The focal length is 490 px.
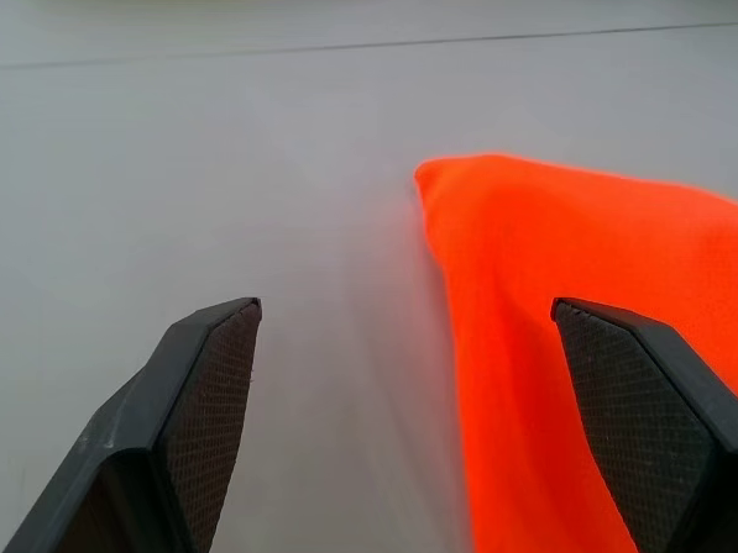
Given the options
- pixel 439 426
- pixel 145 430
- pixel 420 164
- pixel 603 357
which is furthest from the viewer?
pixel 420 164

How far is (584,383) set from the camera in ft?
0.293

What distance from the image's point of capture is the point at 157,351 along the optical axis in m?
0.072

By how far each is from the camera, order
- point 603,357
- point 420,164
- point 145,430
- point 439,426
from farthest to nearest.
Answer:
1. point 420,164
2. point 439,426
3. point 603,357
4. point 145,430

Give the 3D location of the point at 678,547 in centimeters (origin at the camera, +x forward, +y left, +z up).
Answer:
(6.3, -4.0, -3.6)

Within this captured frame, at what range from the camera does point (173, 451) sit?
6.0 cm

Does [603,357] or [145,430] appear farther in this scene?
[603,357]

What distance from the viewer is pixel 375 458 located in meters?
0.118

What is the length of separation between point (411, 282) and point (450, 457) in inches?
2.18

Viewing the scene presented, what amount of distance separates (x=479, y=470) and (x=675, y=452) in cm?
6.1

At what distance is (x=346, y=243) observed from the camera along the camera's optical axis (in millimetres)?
165

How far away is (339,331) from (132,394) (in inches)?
3.19

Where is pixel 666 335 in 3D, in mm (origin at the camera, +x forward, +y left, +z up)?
(75, -46, -9)

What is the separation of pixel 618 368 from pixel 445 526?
57 mm

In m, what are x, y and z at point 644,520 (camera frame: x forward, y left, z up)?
(0.069, -0.040, -0.035)

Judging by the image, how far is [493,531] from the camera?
0.358 ft

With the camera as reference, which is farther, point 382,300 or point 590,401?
point 382,300

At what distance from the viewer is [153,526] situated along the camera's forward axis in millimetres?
61

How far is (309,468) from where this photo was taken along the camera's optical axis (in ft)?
0.370

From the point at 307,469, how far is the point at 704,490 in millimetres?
79

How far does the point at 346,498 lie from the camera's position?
110mm

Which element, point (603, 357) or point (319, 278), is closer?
point (603, 357)

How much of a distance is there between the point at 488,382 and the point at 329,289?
0.055 meters
